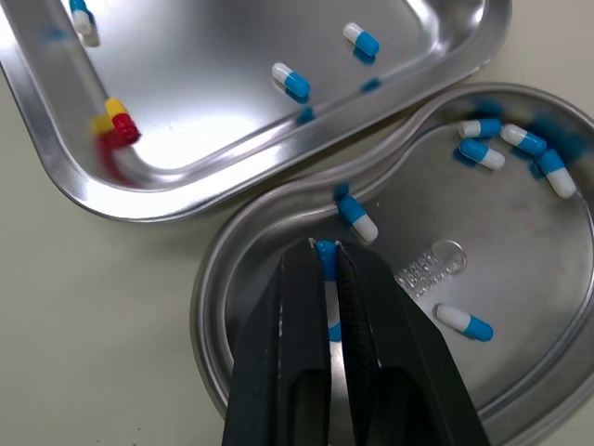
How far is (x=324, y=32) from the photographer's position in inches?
7.18

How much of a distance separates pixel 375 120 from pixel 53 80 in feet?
0.442

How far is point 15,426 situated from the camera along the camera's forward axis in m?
0.134

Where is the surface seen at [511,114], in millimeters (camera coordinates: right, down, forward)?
(95, -50, 160)

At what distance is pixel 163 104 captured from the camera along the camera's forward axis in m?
0.168

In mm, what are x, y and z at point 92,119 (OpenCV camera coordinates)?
(-89, -46, 155)

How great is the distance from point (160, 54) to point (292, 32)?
0.067 m

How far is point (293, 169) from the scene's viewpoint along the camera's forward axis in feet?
0.481

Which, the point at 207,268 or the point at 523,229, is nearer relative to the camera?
the point at 207,268

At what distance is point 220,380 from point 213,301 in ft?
0.083

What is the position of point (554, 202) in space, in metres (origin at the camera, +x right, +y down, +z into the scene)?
(0.115, -0.011, 0.161)

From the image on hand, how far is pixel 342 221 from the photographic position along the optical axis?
15.2 cm

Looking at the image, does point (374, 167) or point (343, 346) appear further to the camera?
point (374, 167)

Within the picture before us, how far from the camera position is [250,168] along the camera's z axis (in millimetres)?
133

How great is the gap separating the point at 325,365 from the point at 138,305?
0.363 ft

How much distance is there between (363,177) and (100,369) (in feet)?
0.418

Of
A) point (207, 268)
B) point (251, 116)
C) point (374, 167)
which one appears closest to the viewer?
point (207, 268)

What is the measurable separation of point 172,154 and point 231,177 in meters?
0.045

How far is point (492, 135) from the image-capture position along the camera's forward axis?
0.532 ft

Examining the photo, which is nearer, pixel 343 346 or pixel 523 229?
pixel 343 346

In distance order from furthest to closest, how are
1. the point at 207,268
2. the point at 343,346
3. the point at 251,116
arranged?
the point at 251,116 → the point at 207,268 → the point at 343,346

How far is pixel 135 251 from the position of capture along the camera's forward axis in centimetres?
15.1

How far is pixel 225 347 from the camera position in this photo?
127 mm
